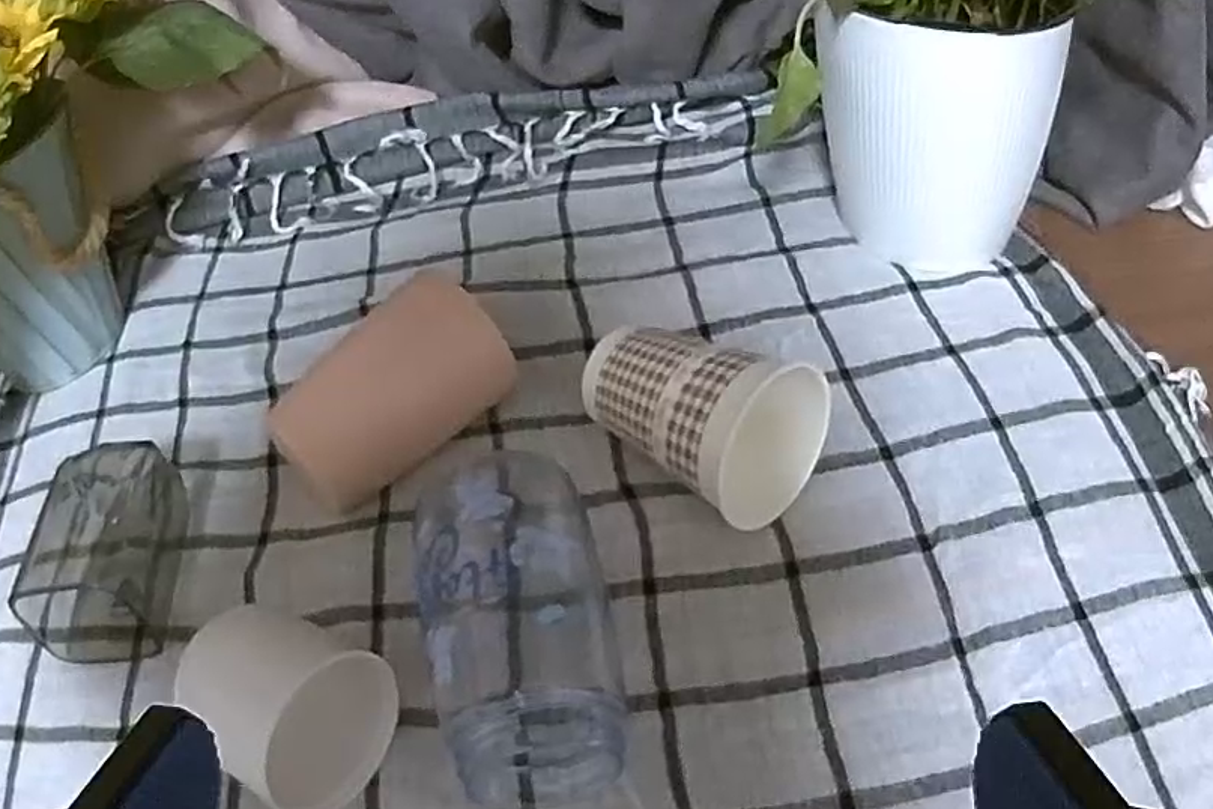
If something is placed just left of the pink cup seen at <390, 393> in the picture, is it on the side of the pink cup seen at <390, 393> that faces the sunflower vase?
=> yes
If columns are counted from the image's left edge, is the white cup seen at <289, 710>'s column number minus the white potted plant's positive or negative?
=> negative
In a right-to-left scan of the image, is the white potted plant met before or after the midpoint?
=> before
Does nudging the white cup seen at <289, 710> on its left side, as the camera sees it, move it closer or farther, relative to the checked paper cup seen at <704, 412>?
=> closer
If the right half of the photo were blacked out, could you still see the sunflower vase?
=> yes
